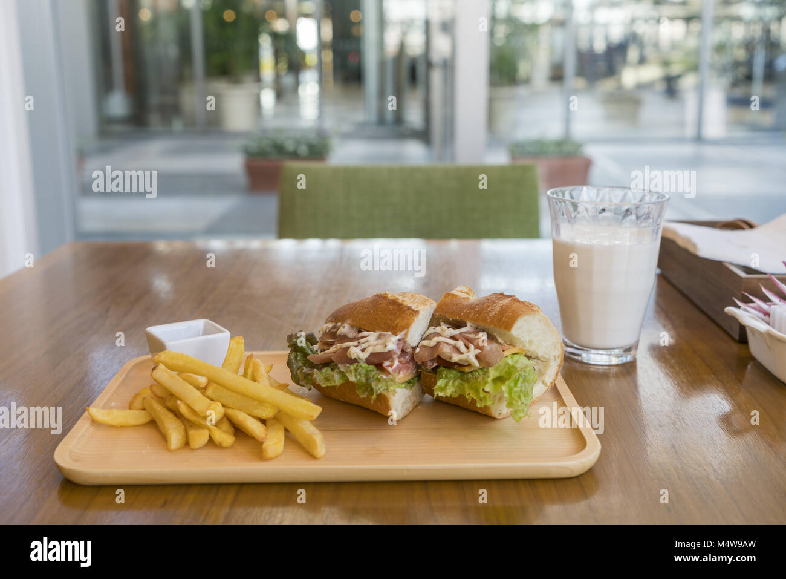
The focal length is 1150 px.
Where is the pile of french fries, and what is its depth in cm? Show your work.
Position in the image: (219, 405)
Edges: (87, 410), (318, 414)
Apparent span = √((318 − 87)² + (414 − 410)²) = 231 px
Real span ≈ 14.2 cm
Distance = focal length × real span / apparent span = 1150 × 14.2 / 231 = 70.7 cm
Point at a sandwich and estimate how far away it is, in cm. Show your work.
Position in the image: (366, 353)
Edges: (293, 380), (427, 327)
Apparent span = √((427 − 293)² + (380 − 327)²) = 144 px
Real span ≈ 9.3 cm
Distance = focal length × real span / apparent span = 1150 × 9.3 / 144 = 74.3 cm
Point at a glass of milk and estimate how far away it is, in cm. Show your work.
Position in the image: (604, 267)
Edges: (600, 363), (607, 188)
Apparent span = √((607 − 600)² + (363 − 188)²) = 175 px
Real span ≈ 12.7 cm
Distance = focal length × real span / apparent span = 1150 × 12.7 / 175 = 83.5 cm
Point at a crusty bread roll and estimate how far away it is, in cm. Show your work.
Position in the image: (503, 330)
Edges: (438, 306), (560, 367)
Apparent span = √((560 − 438)² + (367 − 306)²) = 136 px
Real span ≈ 9.0 cm
Distance = focal length × real span / apparent span = 1150 × 9.0 / 136 = 76.1 cm
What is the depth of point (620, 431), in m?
0.736
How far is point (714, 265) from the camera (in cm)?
95.6
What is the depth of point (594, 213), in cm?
82.9
